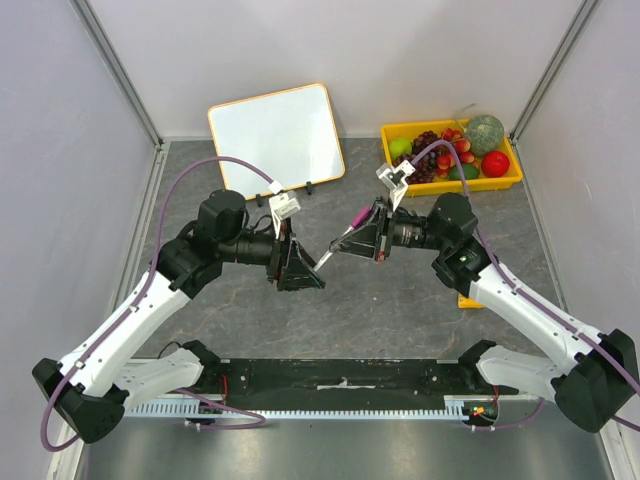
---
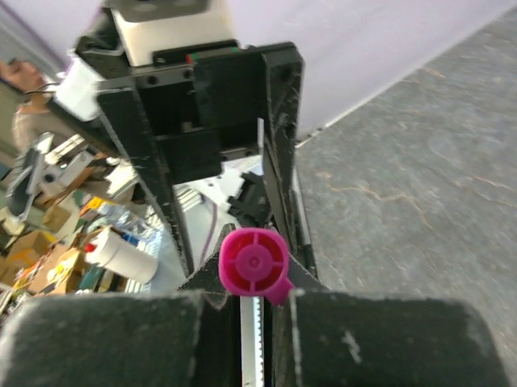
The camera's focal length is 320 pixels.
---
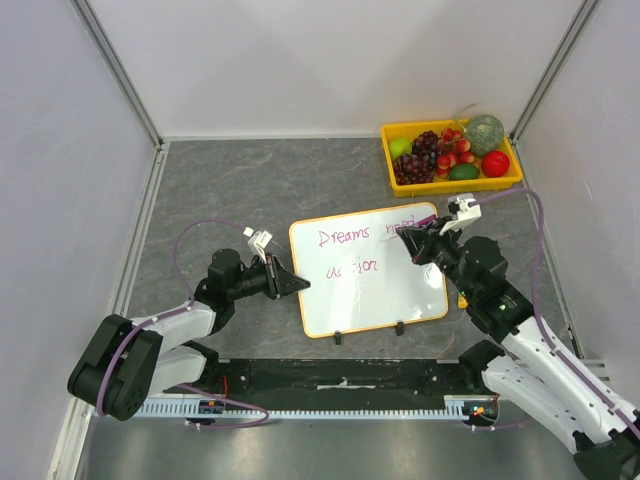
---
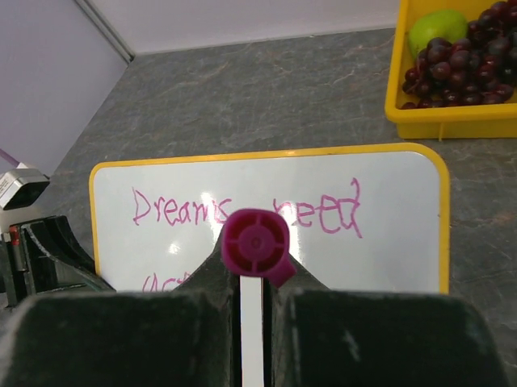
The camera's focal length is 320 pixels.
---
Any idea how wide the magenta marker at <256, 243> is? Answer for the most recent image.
0.6 in
